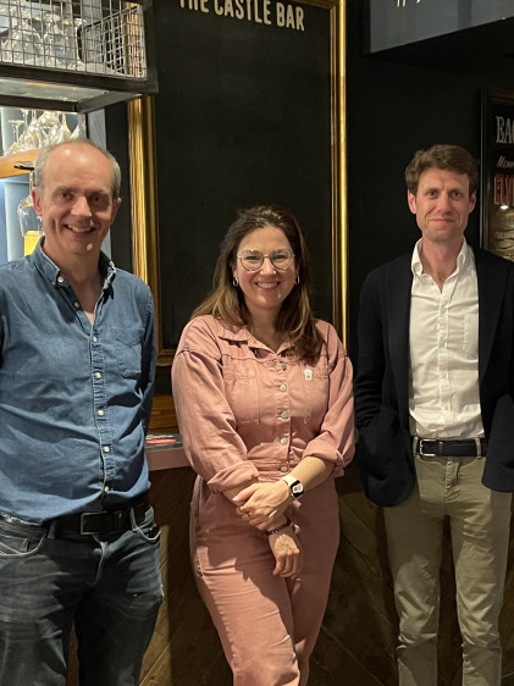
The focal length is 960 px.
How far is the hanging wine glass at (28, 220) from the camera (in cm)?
386.4
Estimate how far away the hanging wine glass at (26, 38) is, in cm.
266.6
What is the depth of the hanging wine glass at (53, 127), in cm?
370.7
